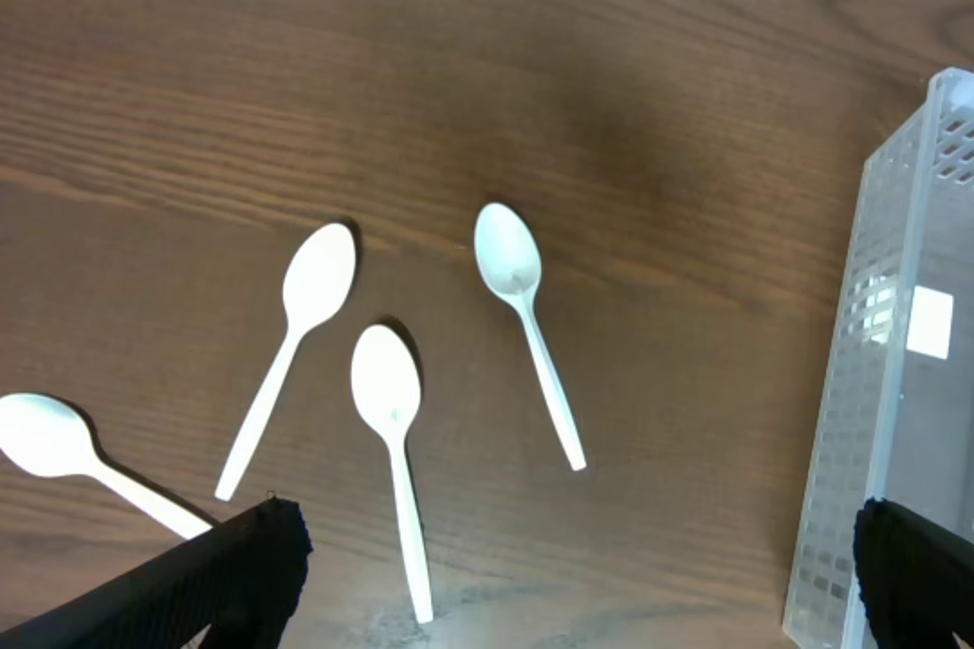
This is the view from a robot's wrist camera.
**Taking the gripper as zero, is the white plastic spoon seen at (320, 276)'s sideways error toward the camera's right or left?**
Left.

**From which side should air be blown at the white plastic spoon seen at (320, 276) to move it away from the photo's middle, left or right?**
Right.

